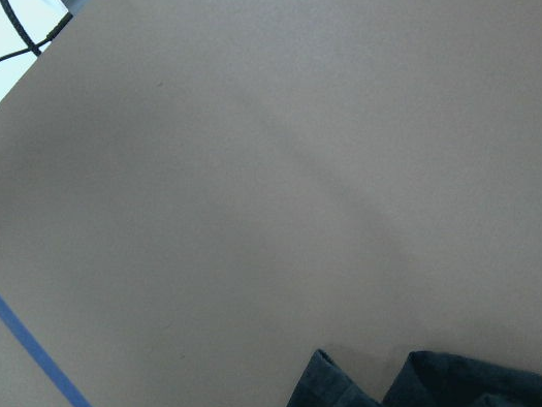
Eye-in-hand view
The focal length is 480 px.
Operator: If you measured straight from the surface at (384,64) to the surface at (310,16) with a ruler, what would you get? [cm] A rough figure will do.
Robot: 6
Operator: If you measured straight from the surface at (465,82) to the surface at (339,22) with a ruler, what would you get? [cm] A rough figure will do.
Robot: 8
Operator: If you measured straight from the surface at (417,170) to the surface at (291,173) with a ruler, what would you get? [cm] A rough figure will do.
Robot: 8
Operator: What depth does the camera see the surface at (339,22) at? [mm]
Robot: 289
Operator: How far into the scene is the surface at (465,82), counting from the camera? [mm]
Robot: 274
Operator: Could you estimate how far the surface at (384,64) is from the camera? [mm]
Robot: 283
